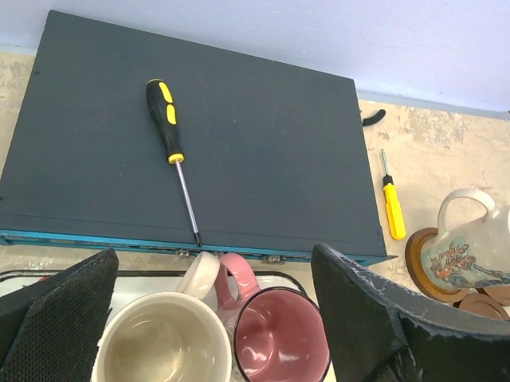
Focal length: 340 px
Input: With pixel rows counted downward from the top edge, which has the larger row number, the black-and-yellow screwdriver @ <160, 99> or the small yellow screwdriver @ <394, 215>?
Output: The small yellow screwdriver.
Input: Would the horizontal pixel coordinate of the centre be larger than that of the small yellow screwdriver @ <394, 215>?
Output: No.
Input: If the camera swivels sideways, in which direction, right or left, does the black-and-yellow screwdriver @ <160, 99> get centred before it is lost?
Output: Left.
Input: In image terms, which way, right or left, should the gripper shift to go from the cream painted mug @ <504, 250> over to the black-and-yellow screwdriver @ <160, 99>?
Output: Left.
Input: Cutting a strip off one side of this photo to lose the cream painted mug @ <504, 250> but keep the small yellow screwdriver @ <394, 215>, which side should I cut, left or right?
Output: Right.
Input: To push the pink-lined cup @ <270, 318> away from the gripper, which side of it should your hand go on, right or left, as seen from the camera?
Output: Left.
